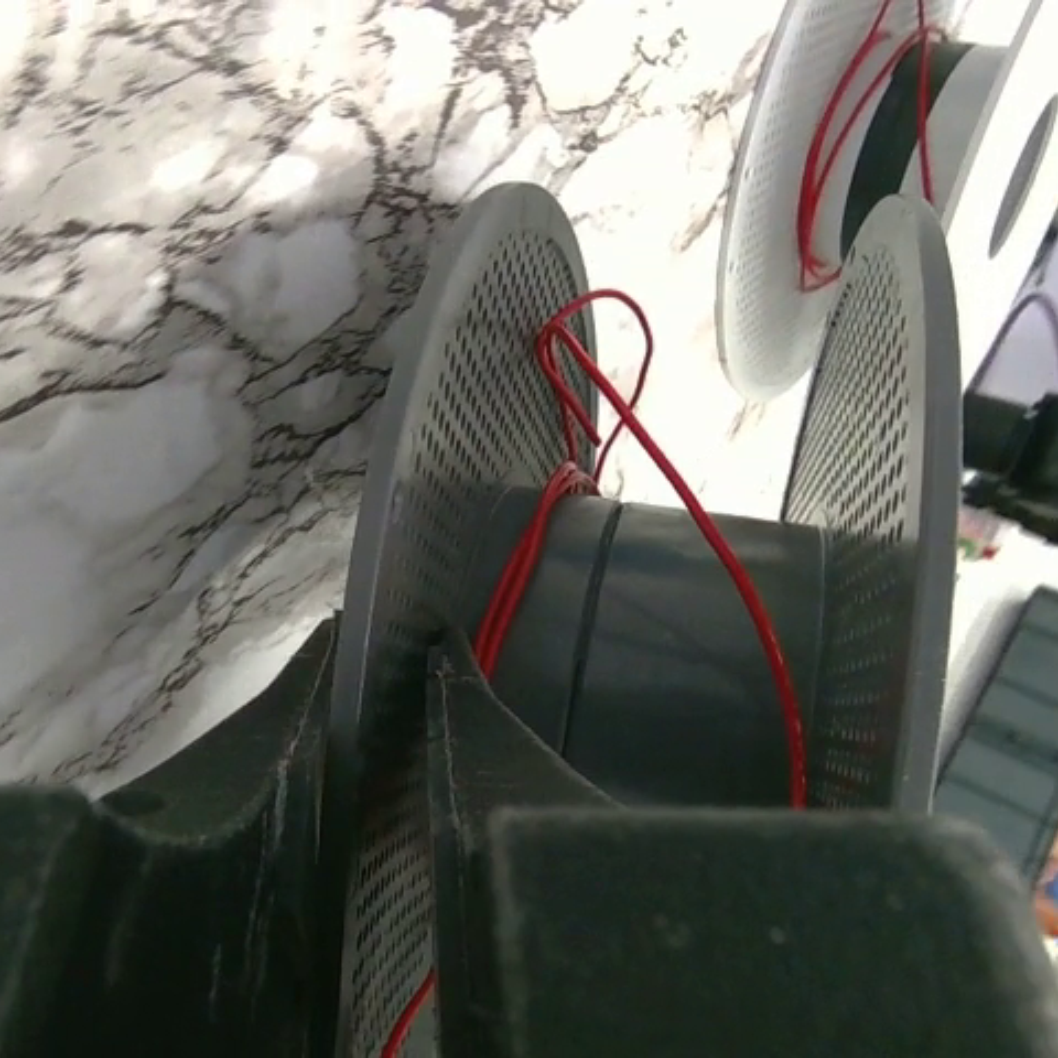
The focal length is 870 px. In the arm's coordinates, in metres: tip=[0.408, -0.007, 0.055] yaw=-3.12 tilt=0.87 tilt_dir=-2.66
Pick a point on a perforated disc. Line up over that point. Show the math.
Perforated disc: at (876, 468)
Spot straight below the gripper: (244, 563)
Error right in the picture ≈ 0.051 m
Error up in the picture ≈ 0.034 m
Picture right, in the arm's axes = (cos(yaw), sin(yaw)) = (cos(-3.12), sin(-3.12)) = (-1.000, -0.022)
Picture up, in the arm's axes = (-sin(yaw), cos(yaw)) = (0.022, -1.000)
Move = error right · picture right + error up · picture up = 0.051 · (-1.000, -0.022) + 0.034 · (0.022, -1.000) = (-0.050, -0.035) m
Target = tip + move = (0.408, -0.007) + (-0.050, -0.035) = (0.358, -0.042) m
Length of the move = √((-0.050)² + (-0.035)²) = 0.061 m
Lined up before moving (within 0.02 m)? 0.061 ≥ 0.02, so no
